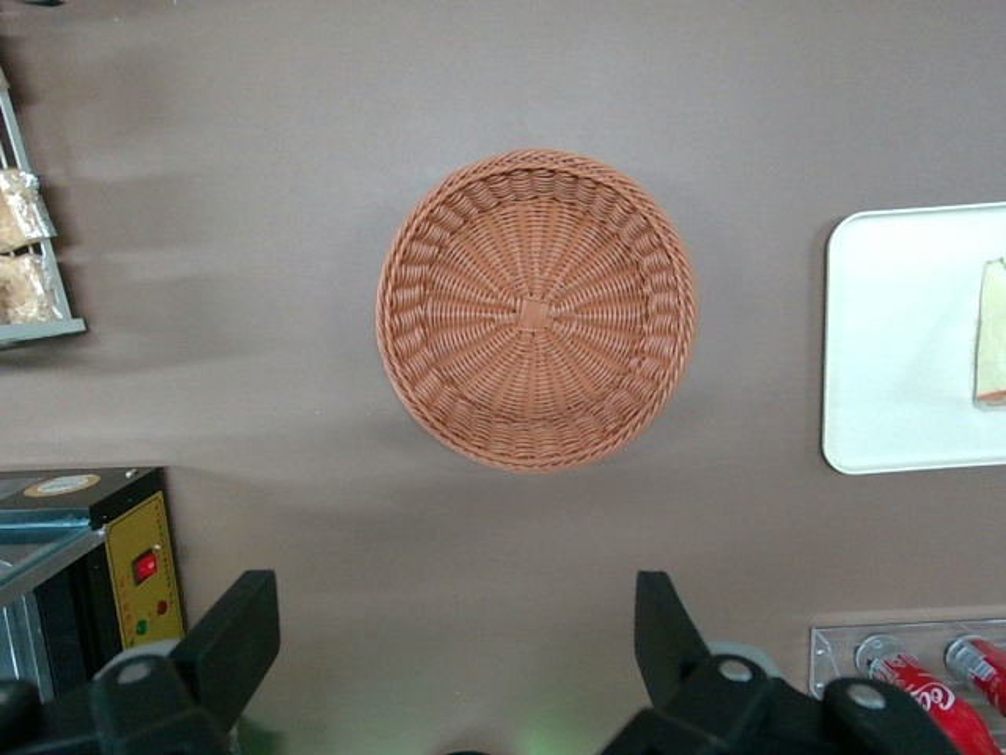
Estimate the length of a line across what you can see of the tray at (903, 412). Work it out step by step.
Actual span ≈ 26.3 cm
Edges: (914, 209), (914, 469)
Span in pixels = 469 - 209 = 260 px
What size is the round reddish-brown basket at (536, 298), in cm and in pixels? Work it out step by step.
Actual span ≈ 29.1 cm
Edges: (504, 468), (567, 155)
Span in pixels = √((567 - 504)² + (468 - 155)²) = 319 px
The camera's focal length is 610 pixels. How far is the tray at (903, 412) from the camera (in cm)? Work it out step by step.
Depth = focal length · actual span / span in pixels = 610 · 26.3 / 260 = 61.7 cm
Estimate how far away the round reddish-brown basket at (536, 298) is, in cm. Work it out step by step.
Depth = focal length · actual span / span in pixels = 610 · 29.1 / 319 = 55.6 cm
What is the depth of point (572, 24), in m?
0.561
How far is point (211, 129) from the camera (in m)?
0.580
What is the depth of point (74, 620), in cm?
52.8
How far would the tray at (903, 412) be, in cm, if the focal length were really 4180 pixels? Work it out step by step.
Depth = focal length · actual span / span in pixels = 4180 · 26.3 / 260 = 422.8 cm
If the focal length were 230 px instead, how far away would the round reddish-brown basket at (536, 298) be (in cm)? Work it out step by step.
Depth = focal length · actual span / span in pixels = 230 · 29.1 / 319 = 21.0 cm
